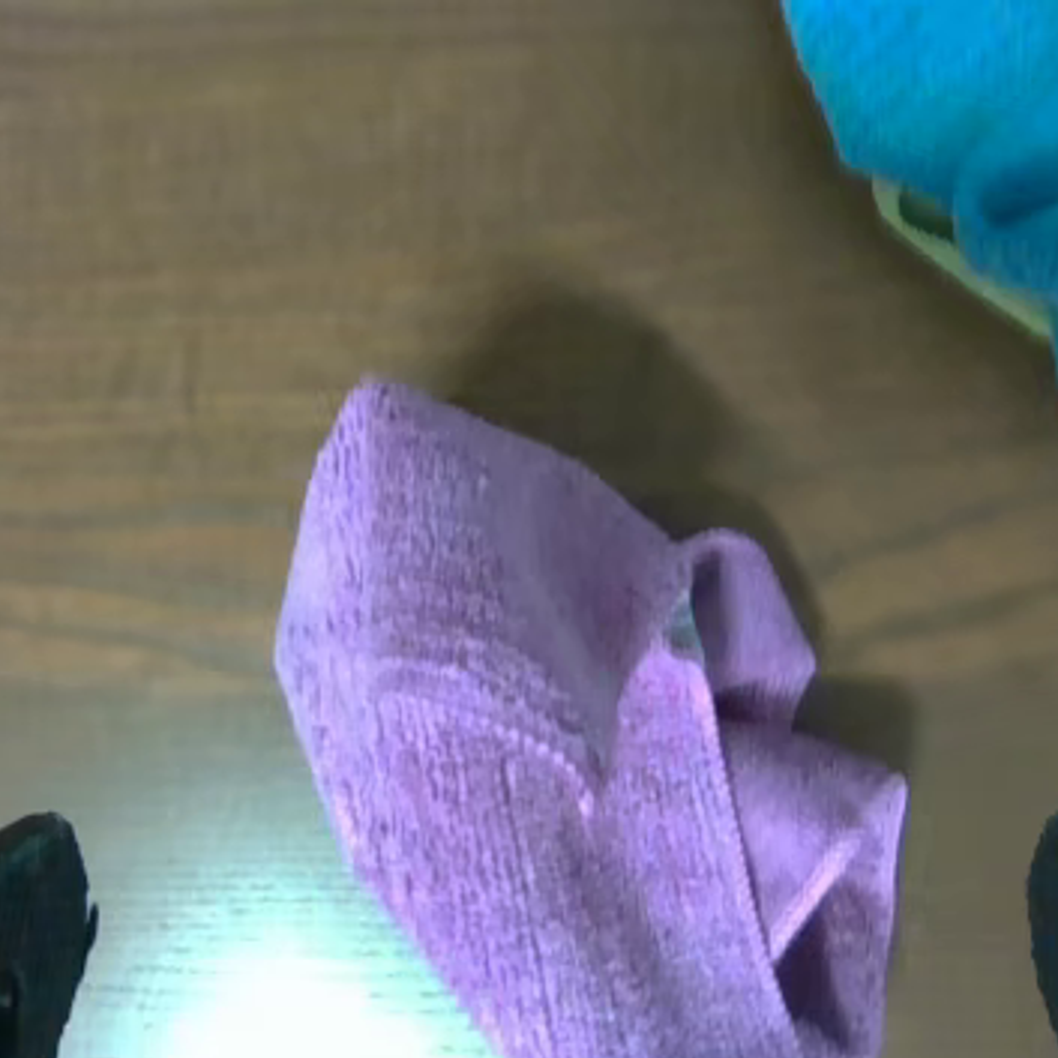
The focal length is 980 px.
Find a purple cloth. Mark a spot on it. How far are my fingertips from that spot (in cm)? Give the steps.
Where the fingertips would meet: pixel (540, 892), depth: about 9.5 cm
Purple cloth: pixel (621, 849), depth: about 22.5 cm
Forward = object depth - fingertip depth = 22.5 - 9.5 = 13.0 cm
Right of the fingertips: about 1.9 cm
Down from the fingertips: about 3.8 cm
Straight-line distance = sqrt(forward^2 + right^2 + down^2) = sqrt(13.0^2 + 1.9^2 + 3.8^2) = 13.7 cm
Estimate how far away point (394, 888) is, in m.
0.220
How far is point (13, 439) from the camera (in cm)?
29.7
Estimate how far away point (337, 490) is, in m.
0.208
